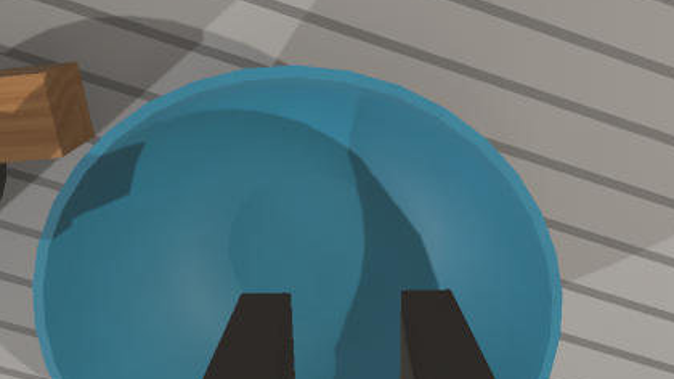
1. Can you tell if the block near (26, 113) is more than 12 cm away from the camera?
yes
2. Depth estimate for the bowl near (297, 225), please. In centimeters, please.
~23.1 cm
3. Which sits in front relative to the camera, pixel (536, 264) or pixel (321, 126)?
pixel (536, 264)
